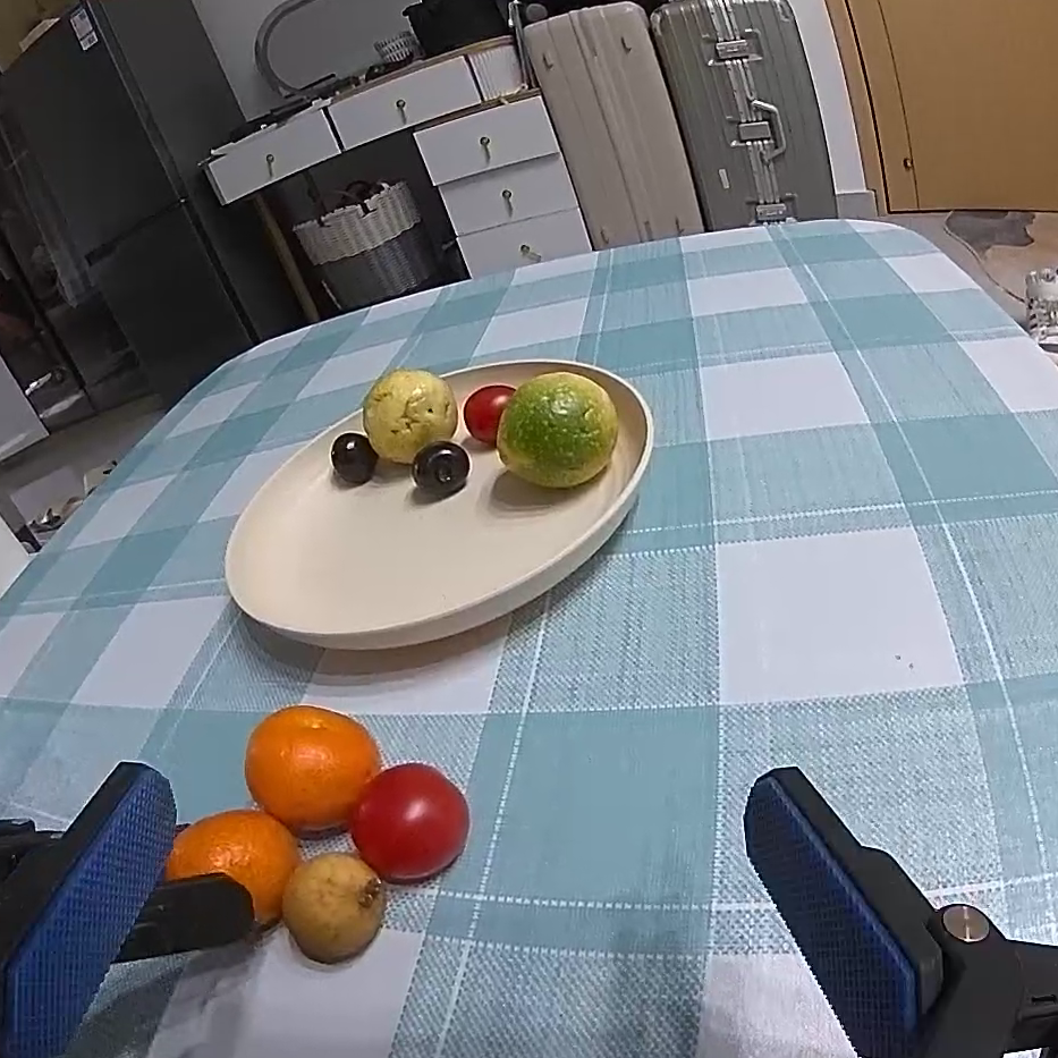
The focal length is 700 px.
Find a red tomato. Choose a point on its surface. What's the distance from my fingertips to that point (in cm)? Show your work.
Where the fingertips would meet: at (465, 776), depth ≈ 12.9 cm
Red tomato: at (412, 819), depth ≈ 17.1 cm
Forward = object depth − fingertip depth = 17.1 − 12.9 = 4.2 cm
Right of the fingertips ≈ -1.3 cm
Down from the fingertips ≈ 2.4 cm
Straight-line distance = √(forward² + right² + down²) = √(4.2² + (-1.3)² + 2.4²) = 5.0 cm
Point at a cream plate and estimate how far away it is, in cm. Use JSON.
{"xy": [329, 563], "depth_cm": 31.7}
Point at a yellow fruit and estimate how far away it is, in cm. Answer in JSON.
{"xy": [336, 896], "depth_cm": 16.2}
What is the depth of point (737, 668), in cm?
20.0
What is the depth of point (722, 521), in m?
0.252
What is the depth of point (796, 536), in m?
0.232
